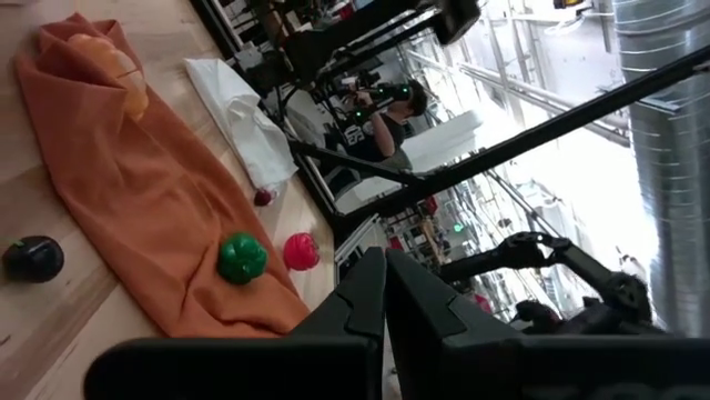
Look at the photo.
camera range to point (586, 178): 370.8cm
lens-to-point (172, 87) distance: 45.2cm
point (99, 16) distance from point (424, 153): 375.3cm
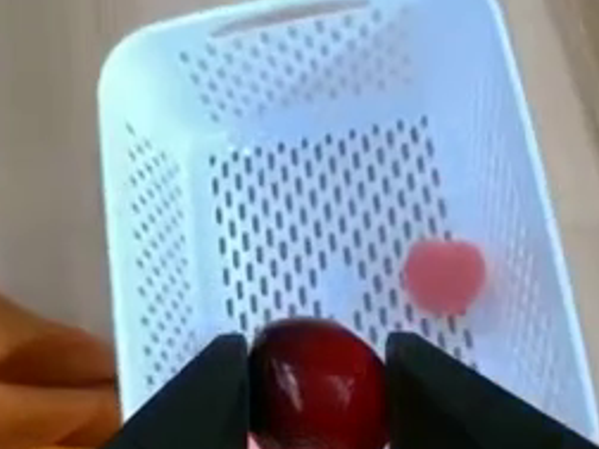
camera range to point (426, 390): 8.7cm
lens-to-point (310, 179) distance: 35.4cm
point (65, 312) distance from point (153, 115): 10.5cm
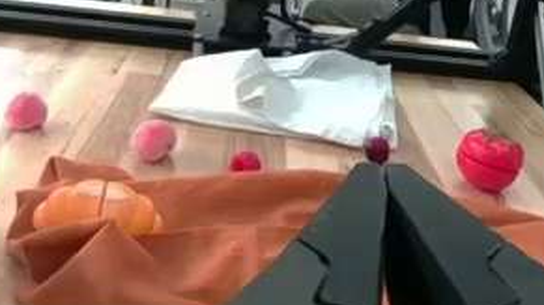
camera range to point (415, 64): 82.4cm
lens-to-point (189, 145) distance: 55.4cm
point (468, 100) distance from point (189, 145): 37.8cm
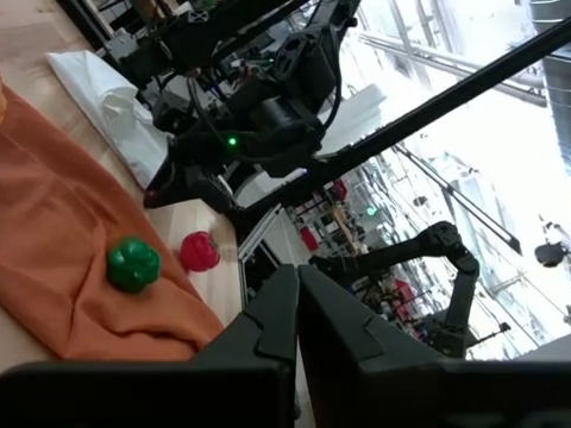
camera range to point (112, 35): 72.8cm
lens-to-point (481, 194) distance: 446.2cm
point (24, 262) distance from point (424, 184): 470.0cm
